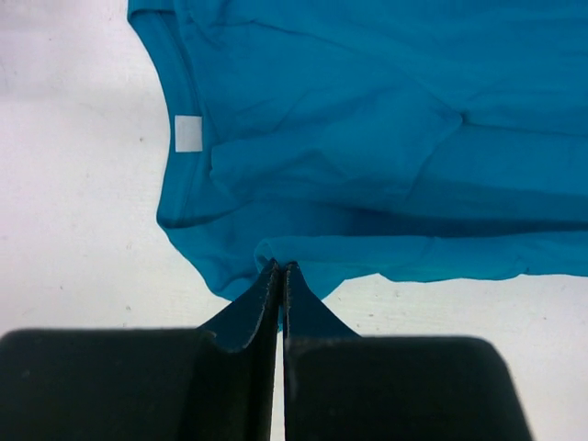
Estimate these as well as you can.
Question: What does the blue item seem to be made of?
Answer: It seems to be made of soft woven or knitted fabric.

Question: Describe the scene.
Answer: A blue garment or cloth lies loosely folded and wrinkled on a pale, speckled surface, with a small pale square tag near its left edge. A dark two-fingered gripper reaches in from the bottom, with its tips at the lower edge of the cloth.

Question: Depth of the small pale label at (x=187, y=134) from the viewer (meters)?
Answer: Around 0.263 m

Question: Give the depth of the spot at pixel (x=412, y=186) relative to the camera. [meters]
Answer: Around 0.271 m

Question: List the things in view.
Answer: Blue cloth, small pale tag, dark gripper, pale speckled surface

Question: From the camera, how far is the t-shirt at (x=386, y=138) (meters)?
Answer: Around 0.254 m

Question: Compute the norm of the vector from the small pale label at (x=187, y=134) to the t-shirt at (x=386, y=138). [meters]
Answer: Around 0.144 m

